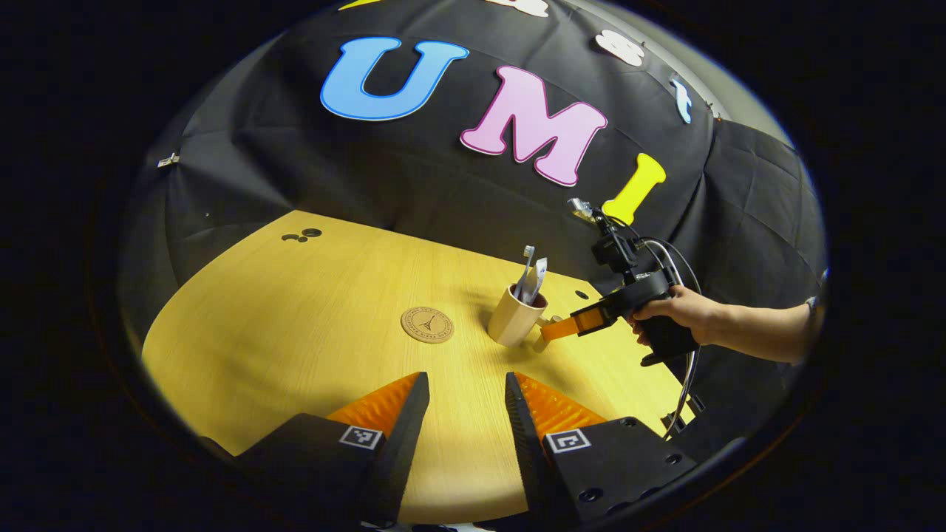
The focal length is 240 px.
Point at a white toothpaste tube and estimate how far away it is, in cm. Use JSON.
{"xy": [539, 277], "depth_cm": 38.5}
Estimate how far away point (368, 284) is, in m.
0.431
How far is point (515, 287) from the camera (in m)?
0.426
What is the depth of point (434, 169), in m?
0.542
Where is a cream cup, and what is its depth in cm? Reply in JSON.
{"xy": [514, 319], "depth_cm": 38.5}
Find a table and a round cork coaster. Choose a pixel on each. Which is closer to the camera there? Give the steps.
Table: pixel (295, 332), depth ~ 25.9 cm
Round cork coaster: pixel (427, 324), depth ~ 38.9 cm
Comparison: 25.9 < 38.9
Answer: table
